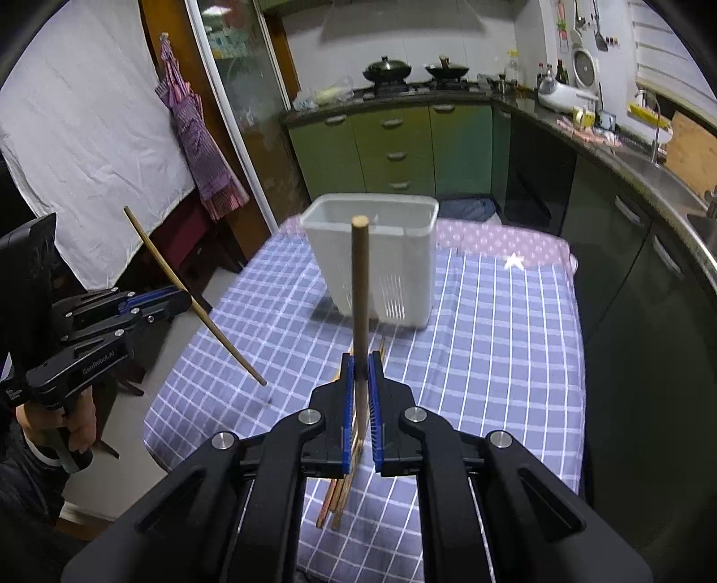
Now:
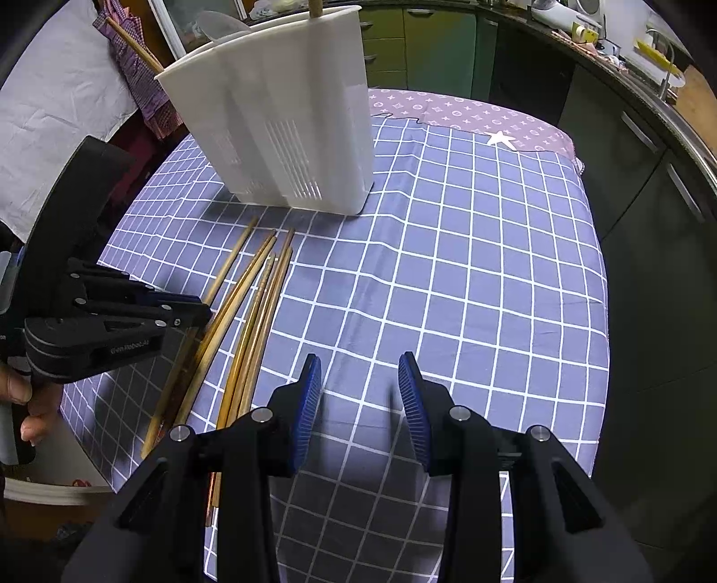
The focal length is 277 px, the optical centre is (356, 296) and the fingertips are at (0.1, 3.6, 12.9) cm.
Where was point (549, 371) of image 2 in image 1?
[538, 435]
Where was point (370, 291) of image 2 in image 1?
[435, 377]
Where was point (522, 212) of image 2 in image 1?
[525, 320]
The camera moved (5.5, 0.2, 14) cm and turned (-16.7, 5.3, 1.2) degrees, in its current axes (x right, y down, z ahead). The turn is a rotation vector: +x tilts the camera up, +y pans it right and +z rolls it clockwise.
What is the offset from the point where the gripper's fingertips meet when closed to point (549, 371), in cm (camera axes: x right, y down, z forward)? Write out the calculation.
Same point in image 1: (538, 435)
Lens distortion: too large to triangulate
Depth ≈ 14.9 cm
Right of the camera ≈ 13.1 cm
Down from the camera ≈ 5.1 cm
Offset = (right, down, depth) - fingertips = (13.1, 5.1, 14.9) - (0.1, 3.6, 12.9) = (13.0, 1.5, 2.0) cm
Between the fingers? no
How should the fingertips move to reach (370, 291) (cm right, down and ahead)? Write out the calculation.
Same point in image 1: (435, 377)
Lens distortion: too large to triangulate
Depth ≈ 19.0 cm
Right of the camera = (x - centre x) · depth / focal length = (370 - 356) · 19.0 / 277 = 1.0 cm
Down from the camera = (y - centre y) · depth / focal length = (291 - 296) · 19.0 / 277 = -0.3 cm
Offset = (right, down, depth) - fingertips = (1.0, -0.3, 19.0) - (0.1, 3.6, 12.9) = (0.9, -3.9, 6.1) cm
Between the fingers? no
